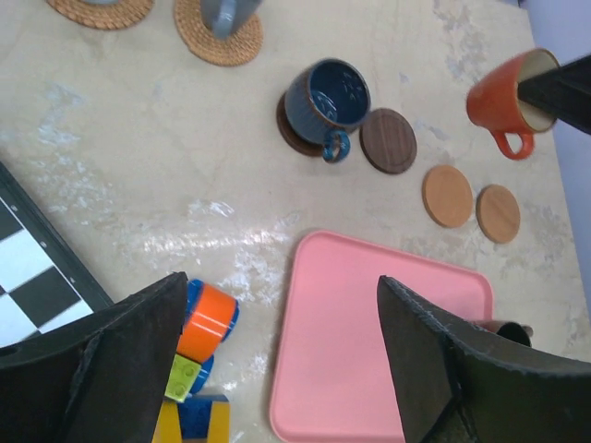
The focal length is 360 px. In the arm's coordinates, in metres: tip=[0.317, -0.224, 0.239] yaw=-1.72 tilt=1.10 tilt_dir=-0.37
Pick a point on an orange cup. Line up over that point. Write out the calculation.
Orange cup: at (206, 328)
Going straight down, the gripper lands at: (205, 292)
Offset right in the image ≈ 0.000 m
Offset up in the image ≈ -0.028 m
Image right, in the arm's axes = (cos(yaw), sin(yaw)) = (cos(-1.72), sin(-1.72)) = (-0.149, -0.989)
Image up, in the arm's axes = (-sin(yaw), cos(yaw)) = (0.989, -0.149)
Move = offset right * image right + offset up * image up = 0.000 * (-0.149, -0.989) + (-0.028) * (0.989, -0.149) = (-0.028, 0.004) m
New position = tip + move = (0.317, -0.224) + (-0.028, 0.004) = (0.289, -0.220) m
Length of the move = sqrt((-0.028)^2 + 0.004^2) = 0.028 m
Lined up to begin with (within 0.02 m)? 0.028 >= 0.02, so no
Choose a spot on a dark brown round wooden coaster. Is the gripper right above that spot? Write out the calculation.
Dark brown round wooden coaster: at (386, 136)
Going straight down, the gripper lands at: (205, 292)
Offset right in the image ≈ 0.227 m
Offset up in the image ≈ 0.206 m
Image right, in the arm's axes = (cos(yaw), sin(yaw)) = (cos(-1.72), sin(-1.72)) = (-0.149, -0.989)
Image up, in the arm's axes = (-sin(yaw), cos(yaw)) = (0.989, -0.149)
Move = offset right * image right + offset up * image up = 0.227 * (-0.149, -0.989) + 0.206 * (0.989, -0.149) = (0.170, -0.255) m
New position = tip + move = (0.317, -0.224) + (0.170, -0.255) = (0.487, -0.479) m
Length of the move = sqrt(0.170^2 + (-0.255)^2) = 0.306 m
Lined up (within 0.02 m)? 0.306 >= 0.02, so no
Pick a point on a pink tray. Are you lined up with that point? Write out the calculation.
Pink tray: at (333, 396)
Going straight down, the gripper lands at: (205, 292)
Offset right in the image ≈ 0.152 m
Offset up in the image ≈ -0.108 m
Image right, in the arm's axes = (cos(yaw), sin(yaw)) = (cos(-1.72), sin(-1.72)) = (-0.149, -0.989)
Image up, in the arm's axes = (-sin(yaw), cos(yaw)) = (0.989, -0.149)
Move = offset right * image right + offset up * image up = 0.152 * (-0.149, -0.989) + (-0.108) * (0.989, -0.149) = (-0.129, -0.134) m
New position = tip + move = (0.317, -0.224) + (-0.129, -0.134) = (0.188, -0.358) m
Length of the move = sqrt((-0.129)^2 + (-0.134)^2) = 0.186 m
Lined up (within 0.02 m)? 0.186 >= 0.02, so no
